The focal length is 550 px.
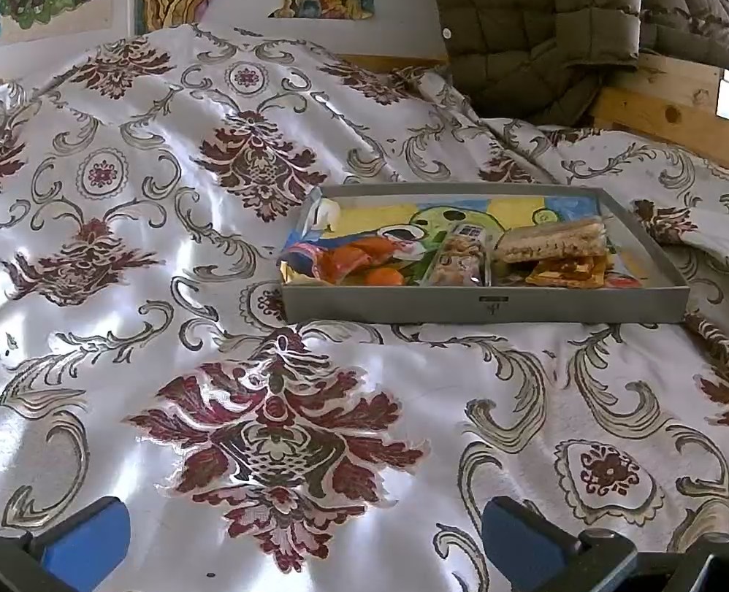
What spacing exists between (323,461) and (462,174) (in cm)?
54.2

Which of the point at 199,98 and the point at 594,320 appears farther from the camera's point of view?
the point at 199,98

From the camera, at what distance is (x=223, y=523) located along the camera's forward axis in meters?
0.230

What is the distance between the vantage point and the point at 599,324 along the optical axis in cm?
43.7

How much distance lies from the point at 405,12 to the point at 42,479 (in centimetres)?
124.8

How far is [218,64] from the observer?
77.1cm

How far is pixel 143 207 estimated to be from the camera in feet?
1.908

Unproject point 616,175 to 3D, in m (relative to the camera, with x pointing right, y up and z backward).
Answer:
(0.329, 0.164, -0.651)

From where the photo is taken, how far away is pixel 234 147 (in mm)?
669

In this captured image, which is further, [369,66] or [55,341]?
[369,66]

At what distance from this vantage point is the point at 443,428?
319 mm

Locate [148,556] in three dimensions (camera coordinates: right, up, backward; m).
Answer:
(-0.095, -0.114, -0.208)

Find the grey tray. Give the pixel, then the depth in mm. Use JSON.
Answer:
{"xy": [483, 305], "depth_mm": 429}

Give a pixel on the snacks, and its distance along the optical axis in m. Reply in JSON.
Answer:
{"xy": [453, 258], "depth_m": 0.470}

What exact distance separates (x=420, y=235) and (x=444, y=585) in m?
0.426

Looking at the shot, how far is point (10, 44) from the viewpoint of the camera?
930 millimetres

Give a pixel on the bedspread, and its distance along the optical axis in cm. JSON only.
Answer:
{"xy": [8, 276], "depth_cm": 41.7}

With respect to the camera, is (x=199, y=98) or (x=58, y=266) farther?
(x=199, y=98)

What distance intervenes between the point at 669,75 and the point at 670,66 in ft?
0.047

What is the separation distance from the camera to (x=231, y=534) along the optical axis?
224mm
